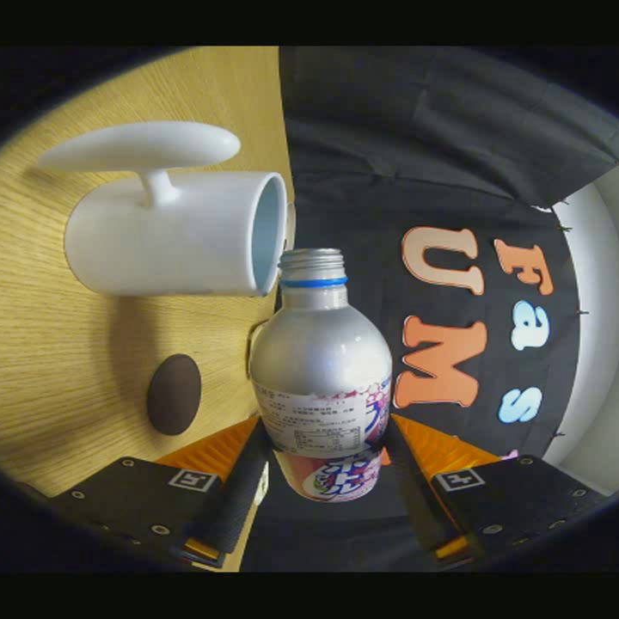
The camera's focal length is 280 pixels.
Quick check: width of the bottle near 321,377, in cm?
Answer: about 5.9 centimetres
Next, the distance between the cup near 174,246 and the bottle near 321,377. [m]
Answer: about 0.076 metres
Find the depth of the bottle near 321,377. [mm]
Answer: about 99 millimetres
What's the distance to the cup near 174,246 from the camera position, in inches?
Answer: about 3.5 inches
